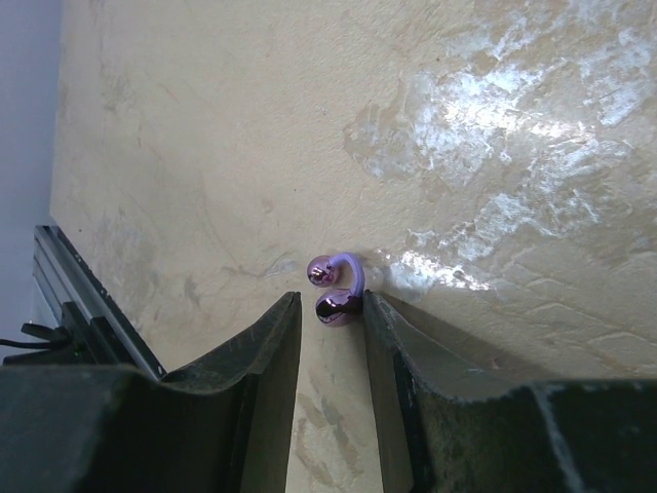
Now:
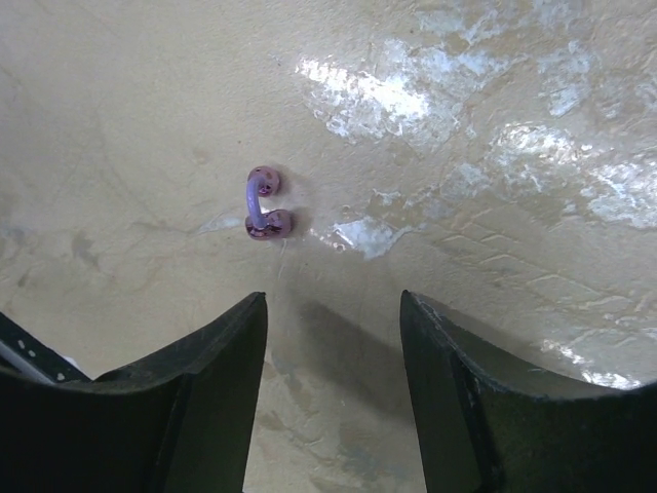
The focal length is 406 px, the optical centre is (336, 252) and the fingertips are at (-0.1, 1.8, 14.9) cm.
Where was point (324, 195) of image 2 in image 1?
[364, 237]
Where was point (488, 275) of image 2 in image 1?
[537, 329]
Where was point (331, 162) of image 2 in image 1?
[368, 203]
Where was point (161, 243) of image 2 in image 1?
[240, 286]
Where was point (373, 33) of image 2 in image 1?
[401, 69]
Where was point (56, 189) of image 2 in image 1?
[177, 240]
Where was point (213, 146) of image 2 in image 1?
[276, 196]
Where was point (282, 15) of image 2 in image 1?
[326, 69]
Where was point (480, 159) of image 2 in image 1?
[519, 188]
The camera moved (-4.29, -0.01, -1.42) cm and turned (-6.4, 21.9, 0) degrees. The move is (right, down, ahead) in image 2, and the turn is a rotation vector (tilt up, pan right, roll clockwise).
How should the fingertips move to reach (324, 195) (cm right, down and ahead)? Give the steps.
In image 1: (364, 237)
Lens distortion: small
With the camera's turn undone = (364, 237) rotated by (6.4, -21.9, 0) degrees = (204, 189)
Shift in x = 204 - 324 = -120 px
Pixels from centre = 204 - 336 = -132 px
Depth = (focal length * move right - pixels from centre * move ahead) / shift = (406 * (-4.29) - (-132) * (-1.42)) / (-120) = (-1741.74 - 187.44) / (-120) = -1929.18 / (-120) = 16.1 cm
Right of the camera = (x - centre x) * depth / focal length = (324 - 336) * 16.1 / 406 = -0.5 cm
Down from the camera = (y - centre y) * depth / focal length = (195 - 252) * 16.1 / 406 = -2.3 cm
Offset = (right, down, depth) - fingertips = (-0.5, -2.3, 16.1) - (-0.1, 1.8, 14.9) = (-0.4, -4.1, 1.2) cm
If I closed now, would that point be between the fingertips? no
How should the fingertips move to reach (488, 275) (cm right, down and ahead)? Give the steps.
In image 1: (537, 329)
Lens distortion: small
With the camera's turn undone = (537, 329) rotated by (6.4, -21.9, 0) degrees = (366, 277)
Shift in x = 366 - 488 = -122 px
Pixels from centre = 366 - 336 = 30 px
Depth = (focal length * move right - pixels from centre * move ahead) / shift = (406 * (-4.29) - 30 * (-1.42)) / (-122) = (-1741.74 - (-42.6)) / (-122) = -1699.14 / (-122) = 13.9 cm
Right of the camera = (x - centre x) * depth / focal length = (488 - 336) * 13.9 / 406 = 5.2 cm
Down from the camera = (y - centre y) * depth / focal length = (275 - 252) * 13.9 / 406 = 0.8 cm
Offset = (right, down, depth) - fingertips = (5.2, 0.8, 13.9) - (-0.1, 1.8, 14.9) = (5.3, -1.0, -1.0) cm
If I closed now, would that point be between the fingertips? no
